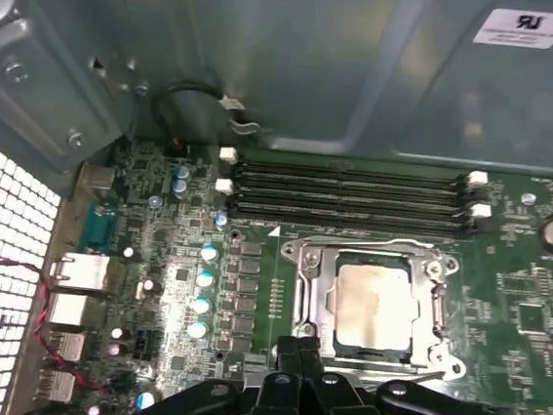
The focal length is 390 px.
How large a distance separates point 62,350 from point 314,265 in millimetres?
134

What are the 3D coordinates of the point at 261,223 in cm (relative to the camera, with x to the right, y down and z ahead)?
(-0.9, 0.9, 22.8)

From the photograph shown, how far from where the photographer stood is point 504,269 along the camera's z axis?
0.738 ft

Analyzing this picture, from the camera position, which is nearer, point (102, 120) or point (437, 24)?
point (437, 24)

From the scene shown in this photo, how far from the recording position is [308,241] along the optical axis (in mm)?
222

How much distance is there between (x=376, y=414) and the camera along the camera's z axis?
3.53 inches

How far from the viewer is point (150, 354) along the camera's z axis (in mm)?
202

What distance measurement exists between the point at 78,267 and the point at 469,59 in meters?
0.200

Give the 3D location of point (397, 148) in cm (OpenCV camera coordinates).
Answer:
(7.3, -3.5, 23.5)

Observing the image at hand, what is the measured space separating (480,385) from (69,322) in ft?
0.689

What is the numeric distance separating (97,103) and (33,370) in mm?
125

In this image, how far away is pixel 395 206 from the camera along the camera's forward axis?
0.232 metres

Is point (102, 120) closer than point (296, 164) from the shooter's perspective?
Yes

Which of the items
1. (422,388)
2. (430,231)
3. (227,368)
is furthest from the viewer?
(430,231)

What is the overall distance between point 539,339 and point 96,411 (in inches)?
9.24

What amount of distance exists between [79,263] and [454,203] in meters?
0.210

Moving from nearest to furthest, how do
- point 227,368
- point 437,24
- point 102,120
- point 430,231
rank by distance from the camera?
point 437,24
point 102,120
point 227,368
point 430,231

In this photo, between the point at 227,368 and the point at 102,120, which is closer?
the point at 102,120

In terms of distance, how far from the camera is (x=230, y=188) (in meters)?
0.217

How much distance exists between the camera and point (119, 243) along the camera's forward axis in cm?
22.0

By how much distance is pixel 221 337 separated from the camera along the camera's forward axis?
206 mm

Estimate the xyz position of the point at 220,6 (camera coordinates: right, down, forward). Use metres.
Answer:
(-0.021, -0.078, 0.148)

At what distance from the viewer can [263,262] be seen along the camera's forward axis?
22.1cm
